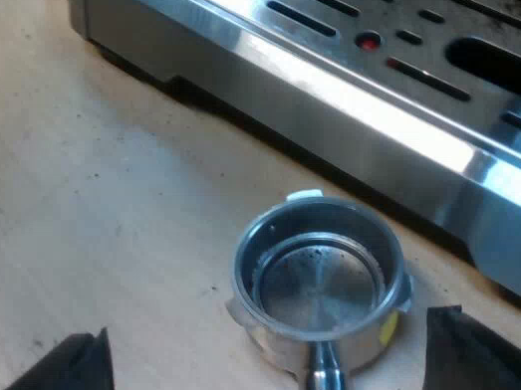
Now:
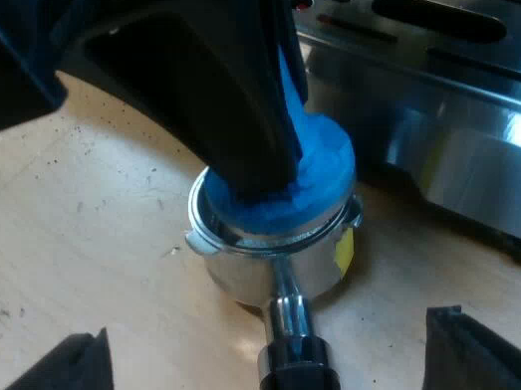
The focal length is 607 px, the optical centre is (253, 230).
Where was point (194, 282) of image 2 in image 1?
[229, 328]
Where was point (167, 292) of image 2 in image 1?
[201, 338]
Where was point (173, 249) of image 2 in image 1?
[211, 289]
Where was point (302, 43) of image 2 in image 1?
[364, 91]
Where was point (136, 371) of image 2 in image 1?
out of view
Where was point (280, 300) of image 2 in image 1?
[317, 374]
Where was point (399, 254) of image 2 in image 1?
hidden
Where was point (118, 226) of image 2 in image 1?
[155, 256]
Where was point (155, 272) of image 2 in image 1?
[191, 313]
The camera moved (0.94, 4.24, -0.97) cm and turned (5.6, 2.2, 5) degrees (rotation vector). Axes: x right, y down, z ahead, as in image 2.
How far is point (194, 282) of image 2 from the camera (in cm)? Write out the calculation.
In image 1: (229, 328)
Lens distortion: small
With the camera's turn undone = (229, 328) rotated by (-5.6, -2.2, -5) degrees = (216, 393)
Shift in y = 393 - 282 = 111 px
Pixels from centre = 393 - 230 = 163 px
Depth = (focal length * move down - pixels from centre * move ahead) / shift = (607 * 4.24 - 163 * (-0.97)) / 111 = (2573.68 - (-158.11)) / 111 = 2731.79 / 111 = 24.6 cm
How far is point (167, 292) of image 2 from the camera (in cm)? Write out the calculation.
In image 1: (201, 338)
Lens distortion: small
With the camera's turn undone = (201, 338) rotated by (-5.6, -2.2, -5) degrees = (188, 406)
Shift in y = 406 - 292 = 114 px
Pixels from centre = 406 - 230 = 176 px
Depth = (focal length * move down - pixels from centre * move ahead) / shift = (607 * 4.24 - 176 * (-0.97)) / 114 = (2573.68 - (-170.72)) / 114 = 2744.4 / 114 = 24.1 cm
